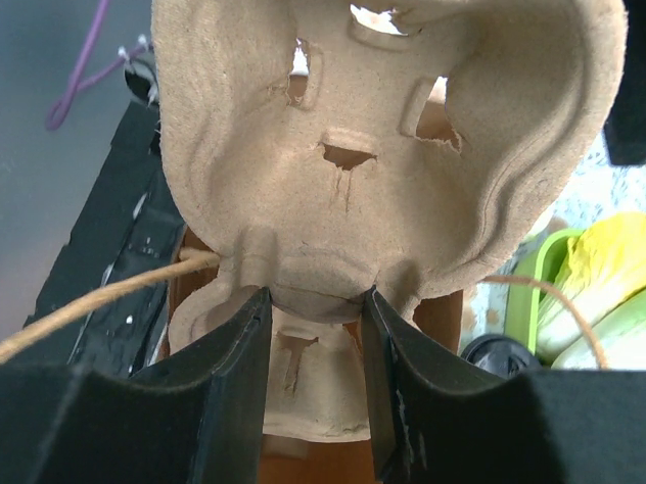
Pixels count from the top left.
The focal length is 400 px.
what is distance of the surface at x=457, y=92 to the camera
11.6 cm
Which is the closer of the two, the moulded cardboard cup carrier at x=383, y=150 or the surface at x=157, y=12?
the surface at x=157, y=12
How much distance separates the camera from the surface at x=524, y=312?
46.8 cm
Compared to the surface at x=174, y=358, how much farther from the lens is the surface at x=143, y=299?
35.8 cm
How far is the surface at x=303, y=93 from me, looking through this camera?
12.5 cm
